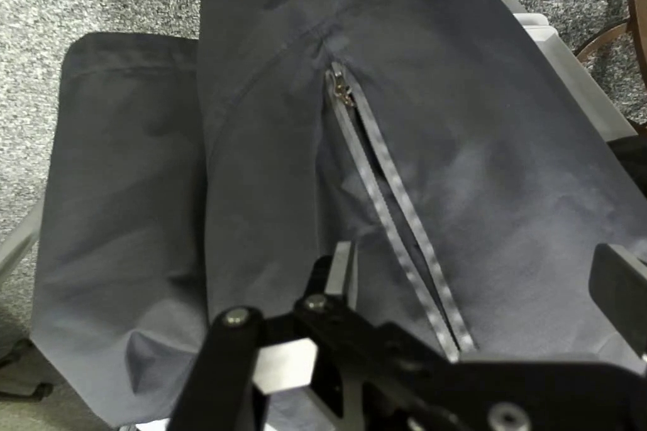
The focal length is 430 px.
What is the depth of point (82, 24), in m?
0.827
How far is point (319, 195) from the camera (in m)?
0.202
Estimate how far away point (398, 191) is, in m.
0.198
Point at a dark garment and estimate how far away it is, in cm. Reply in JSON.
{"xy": [457, 171], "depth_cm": 19.7}
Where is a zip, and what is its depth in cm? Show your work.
Location: (345, 93)
Edge pixels: (379, 218), (412, 204)
Span in the image = √((412 - 379)² + (218 - 204)²) = 36 px
Physical span ≈ 1.7 cm
Depth = focal length × physical span / span in the image = 430 × 1.7 / 36 = 20.3 cm
